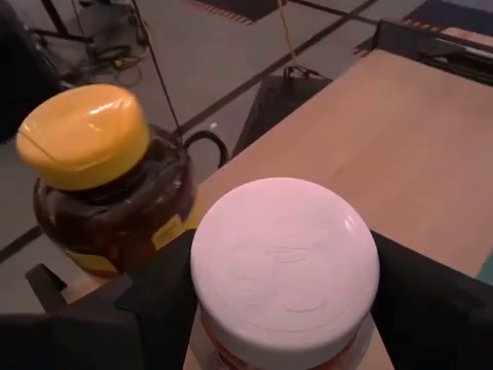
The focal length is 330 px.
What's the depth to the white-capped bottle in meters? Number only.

0.087

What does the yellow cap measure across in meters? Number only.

0.049

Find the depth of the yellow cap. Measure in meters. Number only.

0.130

